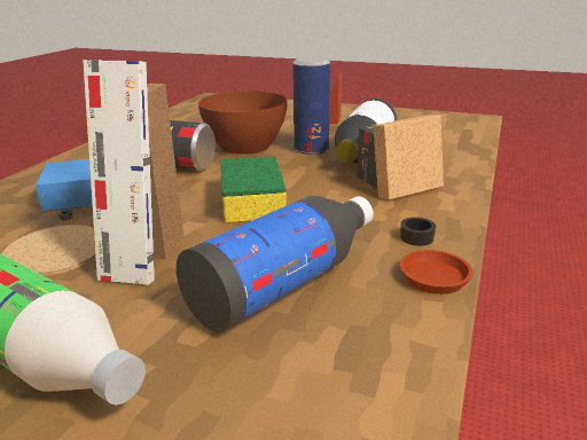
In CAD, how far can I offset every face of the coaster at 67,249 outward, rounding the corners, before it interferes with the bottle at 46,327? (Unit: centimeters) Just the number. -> 4
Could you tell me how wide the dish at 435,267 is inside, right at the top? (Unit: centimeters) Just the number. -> 6
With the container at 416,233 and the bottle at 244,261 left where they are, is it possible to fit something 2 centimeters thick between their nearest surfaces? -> Yep
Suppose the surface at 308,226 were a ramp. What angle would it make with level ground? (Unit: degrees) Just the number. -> 38
